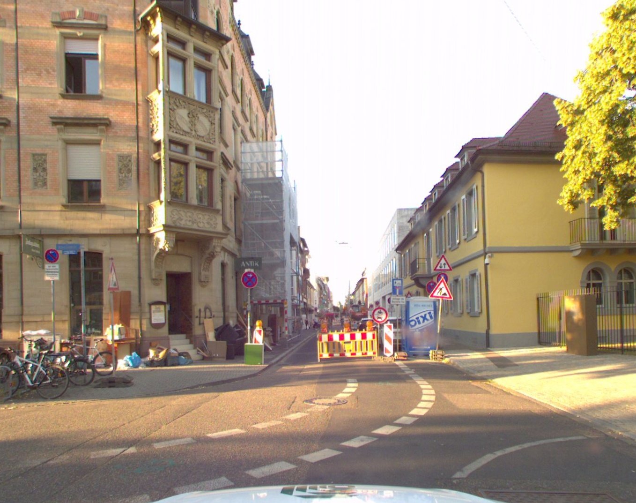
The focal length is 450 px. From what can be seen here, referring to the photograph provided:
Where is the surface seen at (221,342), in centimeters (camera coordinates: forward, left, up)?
(1667, 364, -338)

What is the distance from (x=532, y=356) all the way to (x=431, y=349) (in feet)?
11.2

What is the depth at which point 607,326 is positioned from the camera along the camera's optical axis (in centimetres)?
1907

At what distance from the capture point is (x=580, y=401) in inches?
307

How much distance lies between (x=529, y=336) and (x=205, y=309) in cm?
1320

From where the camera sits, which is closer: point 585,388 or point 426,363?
point 585,388

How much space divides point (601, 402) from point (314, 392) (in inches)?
202

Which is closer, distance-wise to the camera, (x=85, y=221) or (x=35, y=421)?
(x=35, y=421)

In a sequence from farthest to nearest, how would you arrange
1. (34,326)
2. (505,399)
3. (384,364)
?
(34,326) → (384,364) → (505,399)

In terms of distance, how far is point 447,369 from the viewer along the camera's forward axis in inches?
517

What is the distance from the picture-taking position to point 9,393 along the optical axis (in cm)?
911

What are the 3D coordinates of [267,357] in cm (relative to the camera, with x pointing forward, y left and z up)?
(1758, 204, -416)

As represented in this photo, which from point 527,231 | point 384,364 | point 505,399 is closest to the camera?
point 505,399

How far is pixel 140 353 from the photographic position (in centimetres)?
1508

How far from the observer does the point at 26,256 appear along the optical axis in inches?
600

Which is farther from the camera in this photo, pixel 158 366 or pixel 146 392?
pixel 158 366

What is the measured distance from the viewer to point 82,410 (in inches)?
301

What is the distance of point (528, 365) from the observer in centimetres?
1290

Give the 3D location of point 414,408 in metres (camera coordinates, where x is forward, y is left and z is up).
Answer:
(7.25, -1.59, -2.56)

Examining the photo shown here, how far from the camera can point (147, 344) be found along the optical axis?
15225 millimetres

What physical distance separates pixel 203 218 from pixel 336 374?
7.83 metres

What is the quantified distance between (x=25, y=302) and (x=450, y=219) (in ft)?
66.1

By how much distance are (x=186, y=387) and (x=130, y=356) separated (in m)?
5.41
